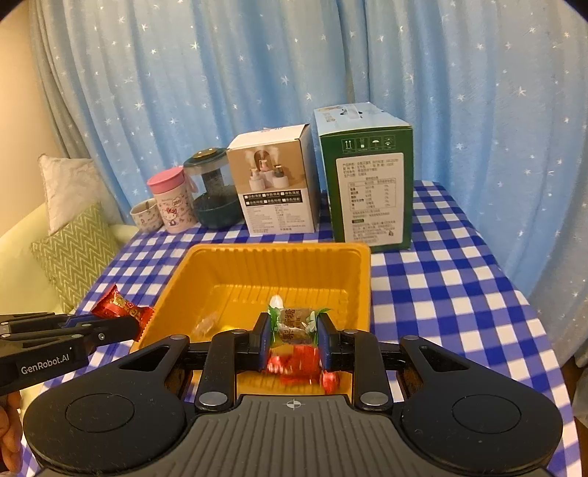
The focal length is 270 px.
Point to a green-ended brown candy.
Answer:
(294, 322)

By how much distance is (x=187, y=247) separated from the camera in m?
0.55

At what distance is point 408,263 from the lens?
1.306 feet

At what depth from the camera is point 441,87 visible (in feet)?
1.59

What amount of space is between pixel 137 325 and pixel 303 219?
0.37 metres

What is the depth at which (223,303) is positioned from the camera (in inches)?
15.76

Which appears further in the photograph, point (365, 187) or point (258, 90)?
point (258, 90)

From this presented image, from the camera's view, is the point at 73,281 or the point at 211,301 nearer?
the point at 211,301

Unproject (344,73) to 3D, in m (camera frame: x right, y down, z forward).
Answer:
(0.115, -0.409, 0.515)

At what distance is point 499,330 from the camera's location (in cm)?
27.1

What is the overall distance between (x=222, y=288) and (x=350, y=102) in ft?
1.61

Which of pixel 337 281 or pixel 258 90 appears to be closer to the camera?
pixel 337 281

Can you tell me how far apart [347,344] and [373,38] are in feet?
2.15

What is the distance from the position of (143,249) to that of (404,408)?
2.135 ft

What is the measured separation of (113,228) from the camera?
1.13 meters

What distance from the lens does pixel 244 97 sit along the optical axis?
2.177 ft

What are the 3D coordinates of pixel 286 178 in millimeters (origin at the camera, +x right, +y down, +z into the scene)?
(-12, -127, 454)

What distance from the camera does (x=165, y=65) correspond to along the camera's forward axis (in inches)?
25.26
